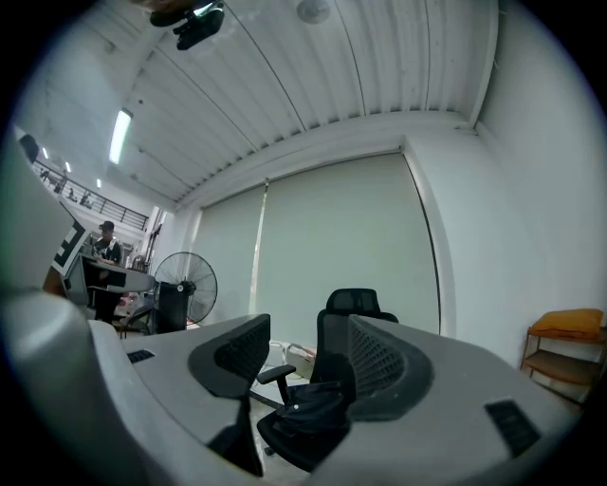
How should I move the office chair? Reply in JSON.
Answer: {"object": "office chair", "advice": "Clear anything resting on the seat, then hold the frame and push slowly, keeping clear of the desks."}
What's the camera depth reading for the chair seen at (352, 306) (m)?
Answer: 0.91 metres
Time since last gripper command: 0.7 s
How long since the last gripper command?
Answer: 0.7 s
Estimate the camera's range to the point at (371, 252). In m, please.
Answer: 1.24 metres
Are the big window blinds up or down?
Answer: The blinds are pulled down.
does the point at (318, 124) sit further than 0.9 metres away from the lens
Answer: yes
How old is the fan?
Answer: The photo can't show how old the fan is.
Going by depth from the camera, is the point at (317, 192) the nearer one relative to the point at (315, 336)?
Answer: no
